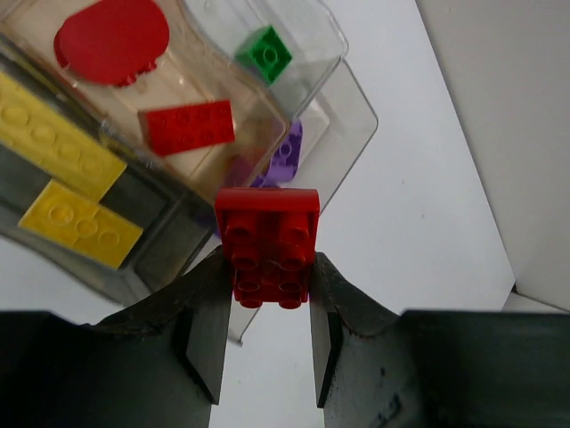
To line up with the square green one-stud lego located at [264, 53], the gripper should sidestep left.
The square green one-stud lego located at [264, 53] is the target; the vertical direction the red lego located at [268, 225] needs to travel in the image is up.
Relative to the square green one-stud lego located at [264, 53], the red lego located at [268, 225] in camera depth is closer.
